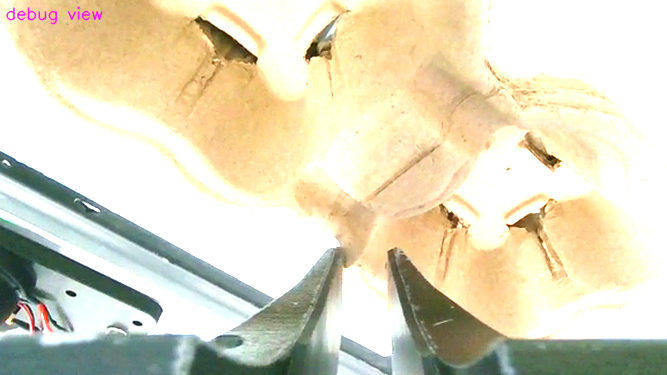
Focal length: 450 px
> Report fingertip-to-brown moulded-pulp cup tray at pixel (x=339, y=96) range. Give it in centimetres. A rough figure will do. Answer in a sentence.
Distance is 5 cm.
